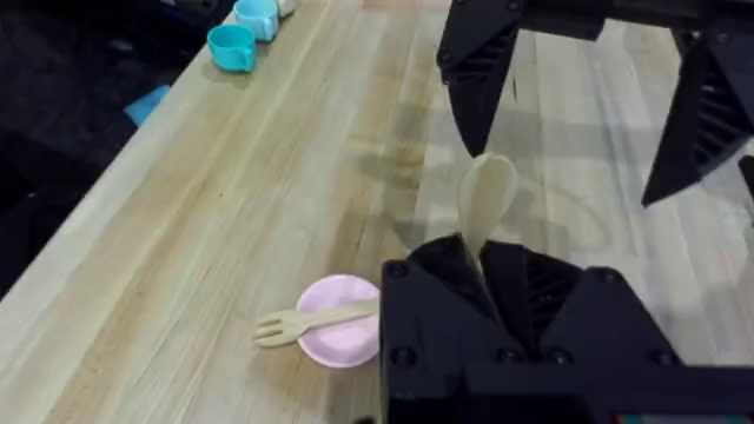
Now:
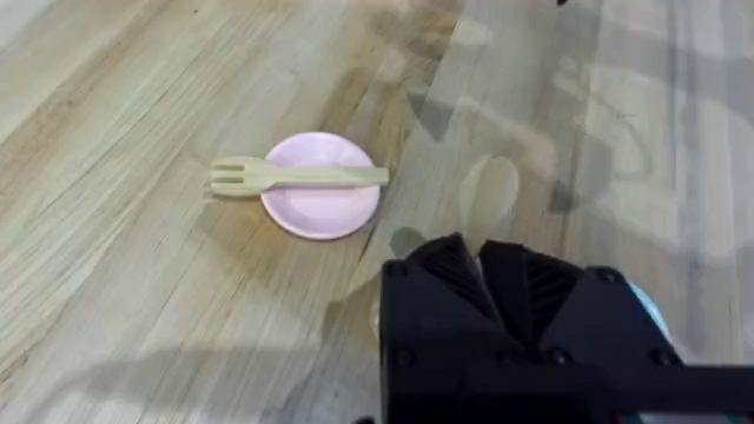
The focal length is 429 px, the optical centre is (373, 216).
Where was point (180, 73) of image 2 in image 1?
[218, 249]
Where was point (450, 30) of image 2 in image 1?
[421, 160]
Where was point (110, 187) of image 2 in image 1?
[180, 357]
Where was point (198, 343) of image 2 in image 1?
out of view
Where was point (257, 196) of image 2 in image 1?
[295, 340]
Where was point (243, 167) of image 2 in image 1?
[280, 320]
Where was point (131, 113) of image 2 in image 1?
[186, 291]
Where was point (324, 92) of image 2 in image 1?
[331, 238]
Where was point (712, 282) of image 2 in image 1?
[686, 331]
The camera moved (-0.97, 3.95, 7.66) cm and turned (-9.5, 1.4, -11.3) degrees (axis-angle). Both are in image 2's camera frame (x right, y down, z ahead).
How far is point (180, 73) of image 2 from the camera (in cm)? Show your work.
In image 1: (218, 249)
Lens distortion: small
Without the rotation = (218, 249) rotated by (9.5, -1.4, 11.3) degrees = (208, 145)
Shift in y = 145 - 73 = 72 px
Pixels from centre = 145 - 216 = -71 px
Depth = (focal length * move down - pixels from centre * move ahead) / shift = (429 * 3.95 - (-71) * 7.66) / 72 = (1694.55 - (-543.86)) / 72 = 2238.41 / 72 = 31.1 cm
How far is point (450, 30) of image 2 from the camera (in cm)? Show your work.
In image 1: (421, 160)
Lens distortion: small
Without the rotation = (421, 160) rotated by (9.5, -1.4, 11.3) degrees = (429, 96)
Shift in y = 96 - 30 = 66 px
Pixels from centre = 96 - 216 = -120 px
Depth = (focal length * move down - pixels from centre * move ahead) / shift = (429 * 3.95 - (-120) * 7.66) / 66 = (1694.55 - (-919.2)) / 66 = 2613.75 / 66 = 39.6 cm
